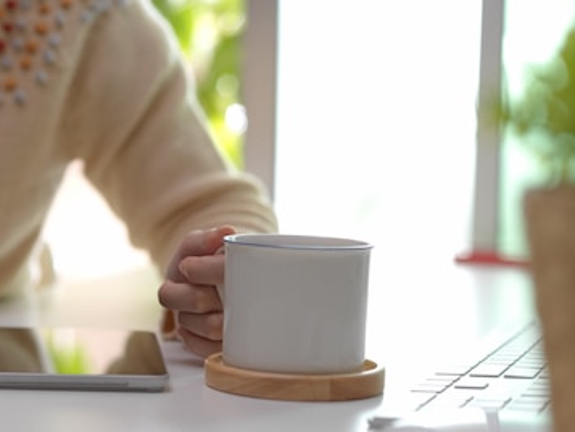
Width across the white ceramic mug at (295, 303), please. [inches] 3.0
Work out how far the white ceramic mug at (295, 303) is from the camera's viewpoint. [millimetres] 941
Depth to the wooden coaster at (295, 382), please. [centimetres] 94.2
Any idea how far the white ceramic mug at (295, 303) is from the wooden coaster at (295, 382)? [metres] 0.041
